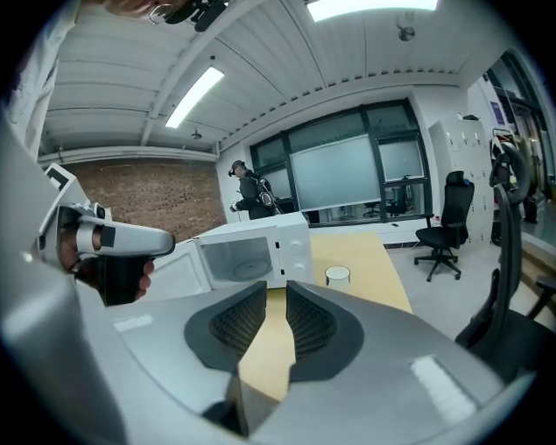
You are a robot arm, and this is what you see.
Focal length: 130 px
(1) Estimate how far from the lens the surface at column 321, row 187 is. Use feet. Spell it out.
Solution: eight feet
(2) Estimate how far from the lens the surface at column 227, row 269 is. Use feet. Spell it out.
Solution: two feet
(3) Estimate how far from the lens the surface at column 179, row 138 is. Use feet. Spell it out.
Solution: seven feet
